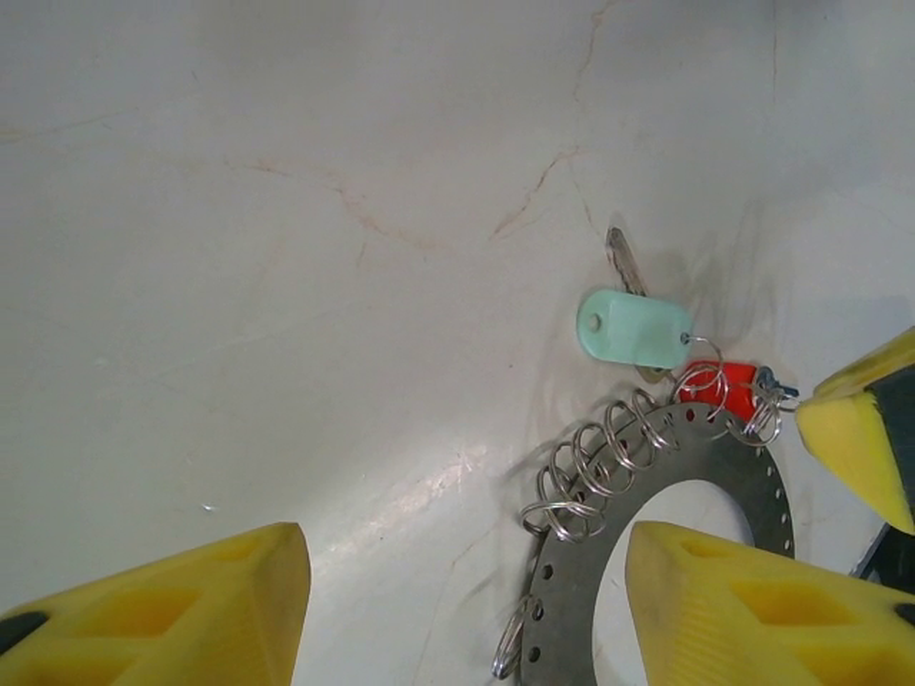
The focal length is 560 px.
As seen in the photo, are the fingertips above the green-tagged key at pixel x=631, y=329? No.
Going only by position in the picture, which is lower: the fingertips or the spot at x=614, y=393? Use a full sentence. The fingertips are lower in the picture.
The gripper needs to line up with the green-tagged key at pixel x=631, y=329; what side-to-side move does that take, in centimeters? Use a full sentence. The left/right gap between the gripper fingers and the green-tagged key at pixel x=631, y=329 measures 5.3 cm right.
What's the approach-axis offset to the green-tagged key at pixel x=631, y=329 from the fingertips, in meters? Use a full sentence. Only counting the approach direction, the green-tagged key at pixel x=631, y=329 is forward of the fingertip plane by 0.096 m.
